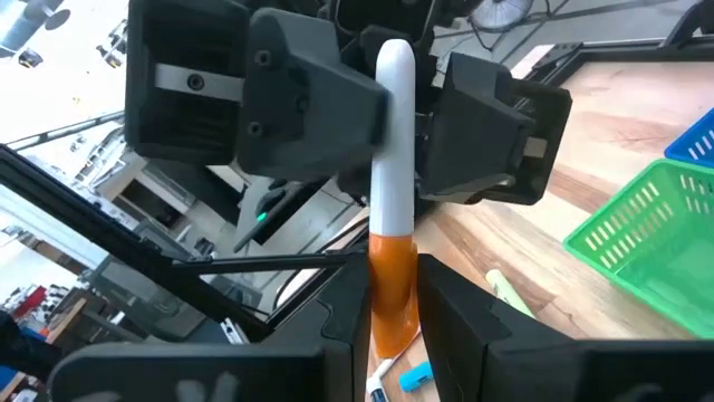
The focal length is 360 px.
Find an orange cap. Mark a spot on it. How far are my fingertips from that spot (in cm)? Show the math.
Where the fingertips would meet: at (393, 266), depth: about 10.9 cm
Orange cap: at (392, 285), depth: about 9.9 cm
Ahead = object depth - fingertip depth = 9.9 - 10.9 = -1.0 cm
Right of the fingertips: about -0.1 cm
Down from the fingertips: about 0.4 cm
Straight-line distance = sqrt(ahead^2 + right^2 + down^2) = sqrt((-1.0)^2 + (-0.1)^2 + 0.4^2) = 1.1 cm
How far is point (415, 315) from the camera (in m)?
0.105
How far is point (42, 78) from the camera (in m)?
3.017
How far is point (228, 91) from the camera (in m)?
0.139
